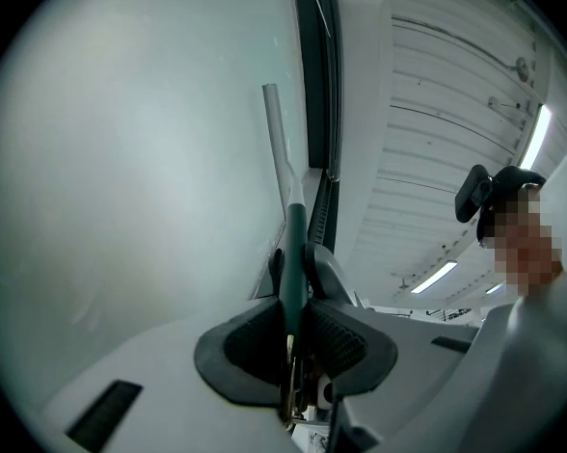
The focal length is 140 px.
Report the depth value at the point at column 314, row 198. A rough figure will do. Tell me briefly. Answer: 0.4 m or so.
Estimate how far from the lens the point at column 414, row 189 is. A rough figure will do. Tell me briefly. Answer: Depth: 1.2 m.
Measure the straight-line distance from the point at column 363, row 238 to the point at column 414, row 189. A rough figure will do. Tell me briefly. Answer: About 1.0 m, straight-line.
